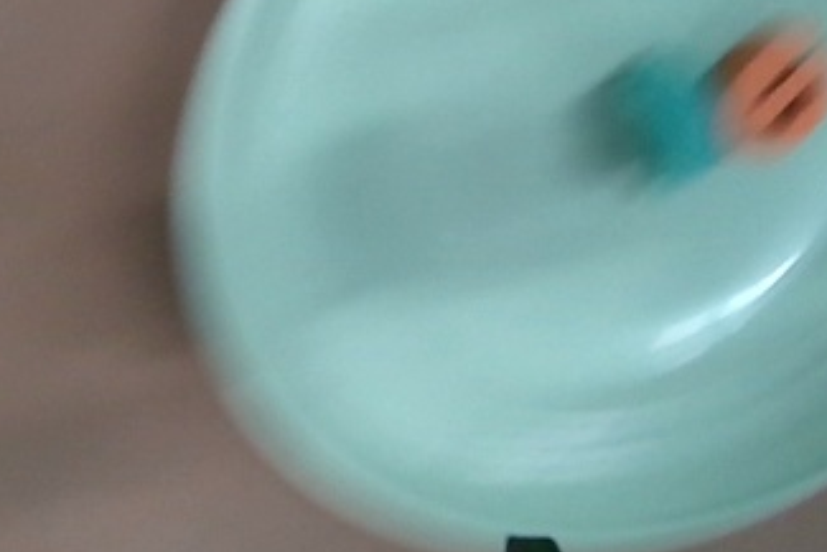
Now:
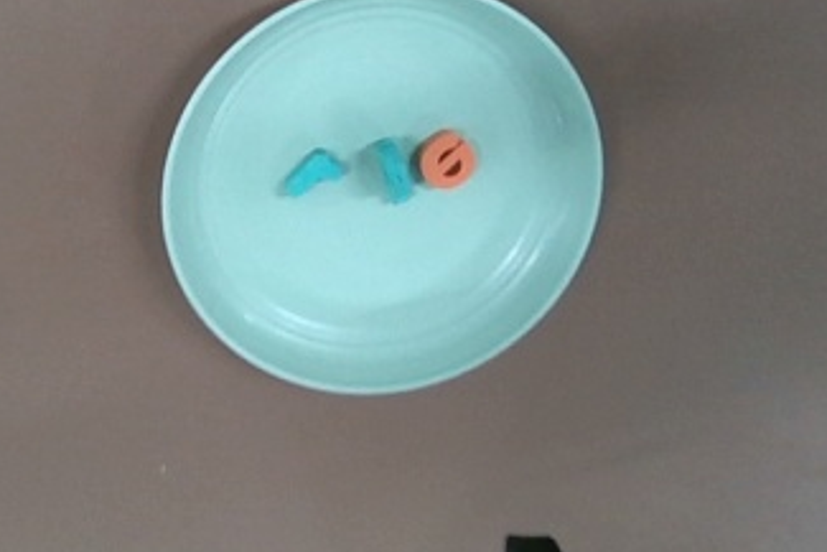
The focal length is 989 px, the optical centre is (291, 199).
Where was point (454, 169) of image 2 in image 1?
[795, 105]
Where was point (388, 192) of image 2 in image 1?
[656, 159]
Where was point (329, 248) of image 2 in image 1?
[530, 279]
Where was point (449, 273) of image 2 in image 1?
[757, 306]
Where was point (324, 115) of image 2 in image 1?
[520, 13]
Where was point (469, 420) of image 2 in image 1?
[768, 547]
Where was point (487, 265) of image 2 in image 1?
out of view
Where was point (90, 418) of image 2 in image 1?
out of view
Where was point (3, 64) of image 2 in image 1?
out of view
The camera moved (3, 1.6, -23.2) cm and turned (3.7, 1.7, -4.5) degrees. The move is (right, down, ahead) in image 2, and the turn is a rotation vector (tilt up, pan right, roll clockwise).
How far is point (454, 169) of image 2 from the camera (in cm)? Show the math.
Match in image 1: (795, 105)
Lens distortion: small
Corrected for the turn = (795, 105) rotated by (-3.7, -1.7, 4.5) degrees = (760, 208)
Disparity in x = 760 - 454 = 306 px
Pixels from centre = 760 - 291 = 469 px
Depth = (focal length * move right - pixels from centre * move ahead) / disparity = (989 * 3 - 469 * (-23.2)) / 306 = (2967 - (-10880.8)) / 306 = 13847.8 / 306 = 45.3 cm
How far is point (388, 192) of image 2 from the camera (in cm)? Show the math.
Match in image 1: (656, 159)
Lens distortion: small
Corrected for the turn = (656, 159) rotated by (-3.7, -1.7, 4.5) degrees = (623, 250)
Disparity in x = 623 - 388 = 235 px
Pixels from centre = 623 - 291 = 332 px
Depth = (focal length * move right - pixels from centre * move ahead) / disparity = (989 * 3 - 332 * (-23.2)) / 235 = (2967 - (-7702.4)) / 235 = 10669.4 / 235 = 45.4 cm
